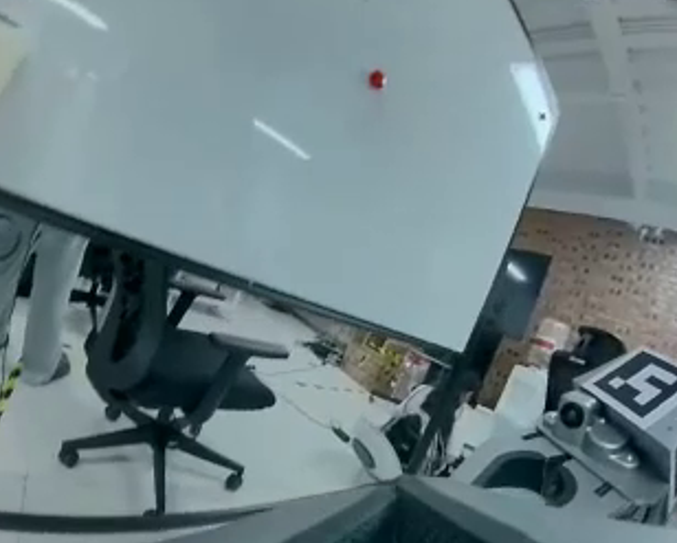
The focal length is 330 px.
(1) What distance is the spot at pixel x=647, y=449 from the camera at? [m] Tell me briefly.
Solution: The z-distance from the camera to the spot at pixel x=647, y=449 is 0.124 m.
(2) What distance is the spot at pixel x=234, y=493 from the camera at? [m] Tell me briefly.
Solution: The z-distance from the camera to the spot at pixel x=234, y=493 is 1.249 m.
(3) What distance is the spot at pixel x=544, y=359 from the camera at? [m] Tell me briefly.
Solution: The z-distance from the camera to the spot at pixel x=544, y=359 is 2.697 m.
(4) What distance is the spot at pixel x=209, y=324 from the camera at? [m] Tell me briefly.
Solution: The z-distance from the camera to the spot at pixel x=209, y=324 is 3.908 m.
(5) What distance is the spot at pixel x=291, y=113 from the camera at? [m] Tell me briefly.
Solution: The z-distance from the camera to the spot at pixel x=291, y=113 is 0.519 m.
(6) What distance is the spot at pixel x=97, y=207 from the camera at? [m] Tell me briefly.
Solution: The z-distance from the camera to the spot at pixel x=97, y=207 is 0.400 m.
